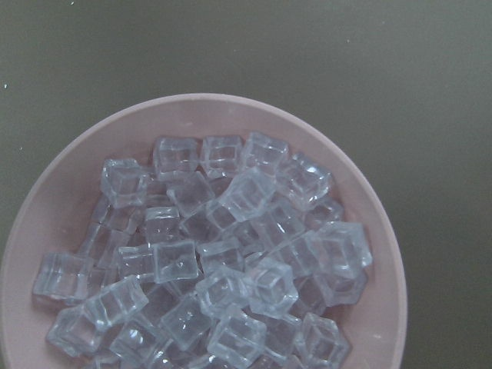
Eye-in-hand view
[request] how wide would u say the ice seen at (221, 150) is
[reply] Maybe 0.024 meters.
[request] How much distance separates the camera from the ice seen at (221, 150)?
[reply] It's roughly 0.211 meters from the lens.
